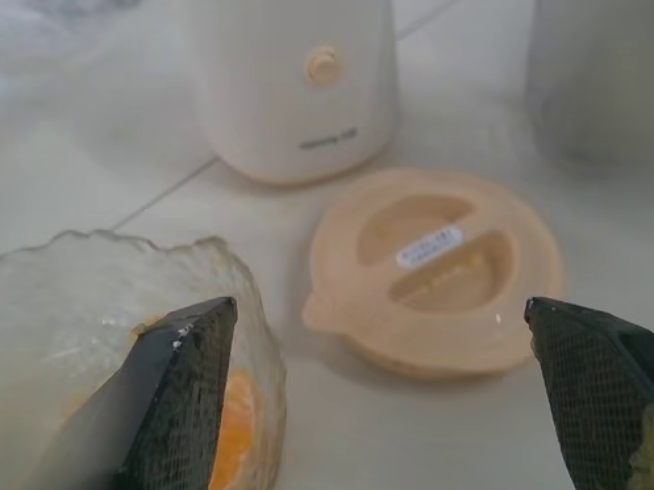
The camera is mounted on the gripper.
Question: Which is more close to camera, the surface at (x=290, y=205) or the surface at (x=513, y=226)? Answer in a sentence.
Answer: Between the surface at (x=290, y=205) and the surface at (x=513, y=226), the one closer to the camera is the surface at (x=513, y=226).

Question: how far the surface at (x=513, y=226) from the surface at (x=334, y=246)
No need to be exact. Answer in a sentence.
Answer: The surface at (x=513, y=226) and the surface at (x=334, y=246) are 93 mm apart.

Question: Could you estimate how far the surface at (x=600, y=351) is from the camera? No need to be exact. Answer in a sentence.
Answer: The estimated depth of the surface at (x=600, y=351) from the camera is 75 mm.

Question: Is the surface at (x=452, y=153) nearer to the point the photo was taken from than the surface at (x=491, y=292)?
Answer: No.

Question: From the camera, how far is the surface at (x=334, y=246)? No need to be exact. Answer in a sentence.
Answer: Relative to the camera, the surface at (x=334, y=246) sits at a depth of 265 mm.

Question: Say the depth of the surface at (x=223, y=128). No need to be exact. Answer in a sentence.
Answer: The range from the camera to the surface at (x=223, y=128) is 327 mm.

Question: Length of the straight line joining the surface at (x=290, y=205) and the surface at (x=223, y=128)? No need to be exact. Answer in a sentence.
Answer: Taking depth into account, the surface at (x=290, y=205) and the surface at (x=223, y=128) are 64 mm apart.

